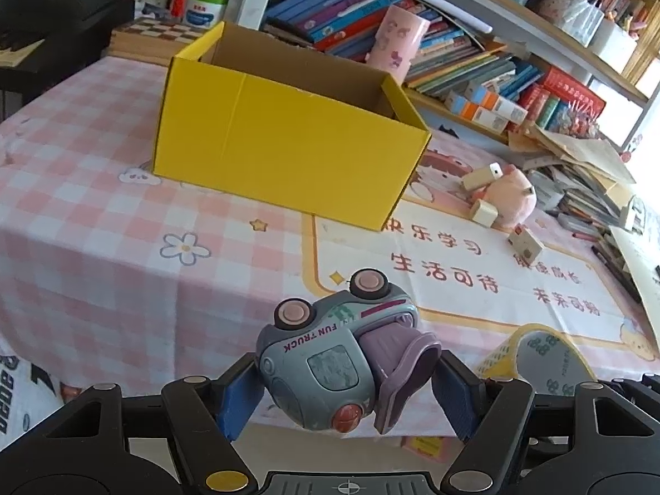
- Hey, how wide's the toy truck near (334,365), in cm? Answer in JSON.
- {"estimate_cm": 4.9}
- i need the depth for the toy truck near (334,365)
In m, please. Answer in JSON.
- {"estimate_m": 0.119}
